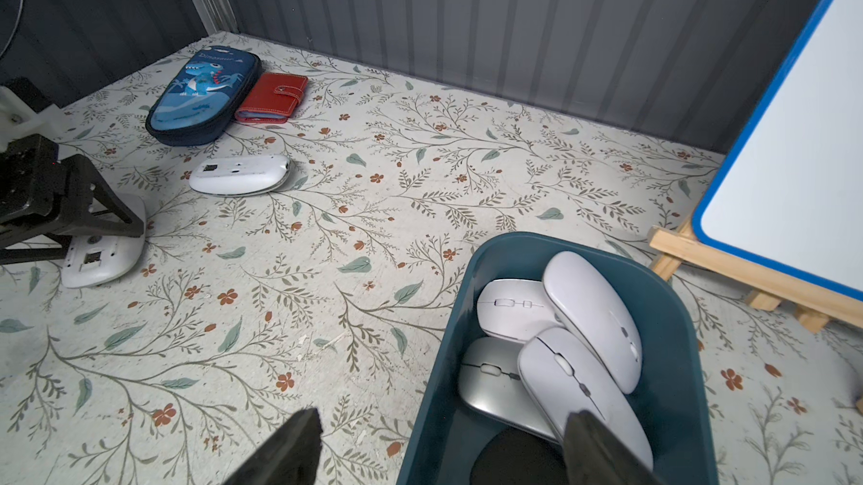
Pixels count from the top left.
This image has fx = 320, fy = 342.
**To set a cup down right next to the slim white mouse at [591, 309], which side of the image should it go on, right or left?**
right

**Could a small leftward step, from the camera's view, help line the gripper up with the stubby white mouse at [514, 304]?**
no

